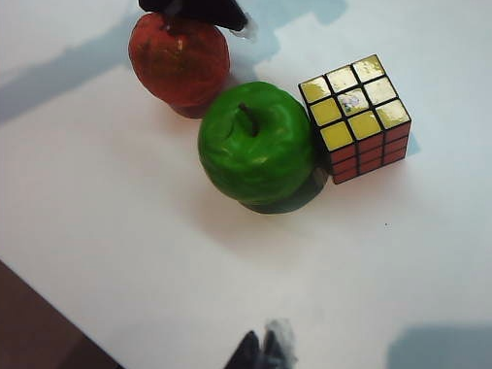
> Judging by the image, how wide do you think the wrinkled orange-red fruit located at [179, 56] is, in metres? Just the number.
0.071
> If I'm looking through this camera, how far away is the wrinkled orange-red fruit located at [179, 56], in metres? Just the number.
0.303
